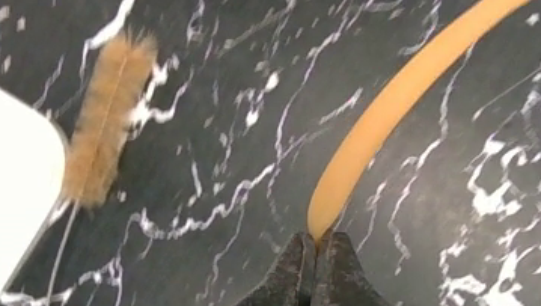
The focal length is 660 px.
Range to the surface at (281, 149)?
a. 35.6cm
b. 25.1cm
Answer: a.
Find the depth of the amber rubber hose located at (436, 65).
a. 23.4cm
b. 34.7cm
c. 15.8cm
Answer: b.
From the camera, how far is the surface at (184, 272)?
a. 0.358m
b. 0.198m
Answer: a.
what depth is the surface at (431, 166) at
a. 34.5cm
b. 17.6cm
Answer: a.
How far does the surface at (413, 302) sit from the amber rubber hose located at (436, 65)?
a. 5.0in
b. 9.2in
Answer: a.
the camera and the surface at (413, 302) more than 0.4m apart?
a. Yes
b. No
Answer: b.
